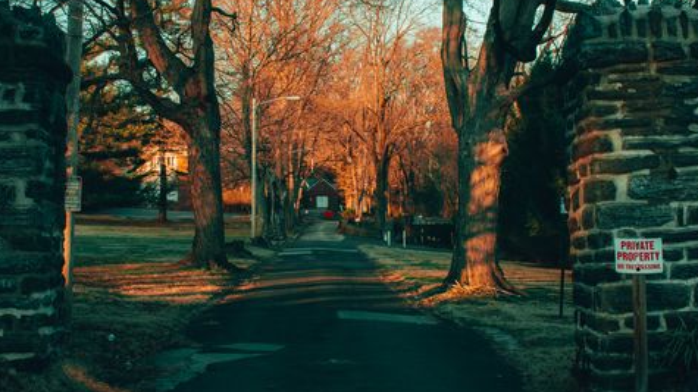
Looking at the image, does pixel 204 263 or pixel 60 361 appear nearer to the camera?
pixel 60 361

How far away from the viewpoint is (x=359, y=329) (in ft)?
44.3

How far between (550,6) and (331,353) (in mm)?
7453

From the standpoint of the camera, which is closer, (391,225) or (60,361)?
(60,361)

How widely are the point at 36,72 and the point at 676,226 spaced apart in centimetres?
639

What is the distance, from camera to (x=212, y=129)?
78.8 feet

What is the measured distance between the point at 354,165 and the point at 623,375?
6748cm

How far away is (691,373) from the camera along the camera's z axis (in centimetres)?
796

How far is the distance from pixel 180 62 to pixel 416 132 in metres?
39.6

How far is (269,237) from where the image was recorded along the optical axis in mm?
51841

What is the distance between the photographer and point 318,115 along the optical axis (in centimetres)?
5485

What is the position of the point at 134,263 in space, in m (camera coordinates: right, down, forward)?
(-6.77, 2.13, 26.87)

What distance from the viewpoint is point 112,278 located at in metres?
21.0

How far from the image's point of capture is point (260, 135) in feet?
159

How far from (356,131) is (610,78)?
162 feet

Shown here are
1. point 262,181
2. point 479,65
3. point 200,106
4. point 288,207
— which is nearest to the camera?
point 479,65

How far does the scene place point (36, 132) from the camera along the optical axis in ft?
27.0

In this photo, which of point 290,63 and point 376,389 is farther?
point 290,63

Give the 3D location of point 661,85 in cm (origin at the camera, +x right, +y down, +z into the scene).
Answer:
(306, -108, 847)

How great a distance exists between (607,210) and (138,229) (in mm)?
54025

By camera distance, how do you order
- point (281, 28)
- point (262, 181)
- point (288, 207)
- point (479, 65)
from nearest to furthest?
1. point (479, 65)
2. point (281, 28)
3. point (262, 181)
4. point (288, 207)

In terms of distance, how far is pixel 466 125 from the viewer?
19296 millimetres

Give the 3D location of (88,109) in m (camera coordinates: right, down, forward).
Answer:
(-6.51, -2.17, 21.38)
